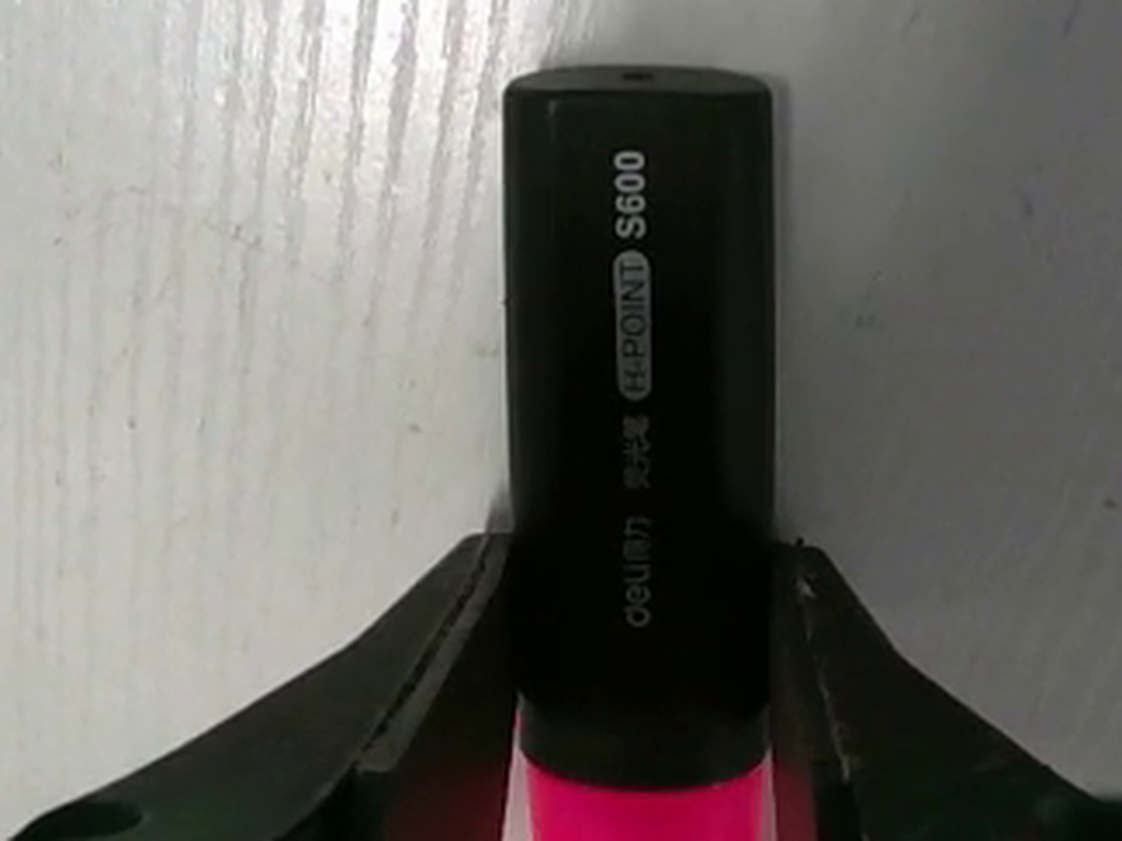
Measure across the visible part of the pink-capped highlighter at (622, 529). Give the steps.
Actual span ≈ 2.5 cm
Endpoints: (513, 530), (769, 528)
Span in pixels = √((769 - 513)² + (530 - 528)²) = 256 px
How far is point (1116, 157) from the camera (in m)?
0.127
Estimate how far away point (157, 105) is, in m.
0.131
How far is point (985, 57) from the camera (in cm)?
12.3
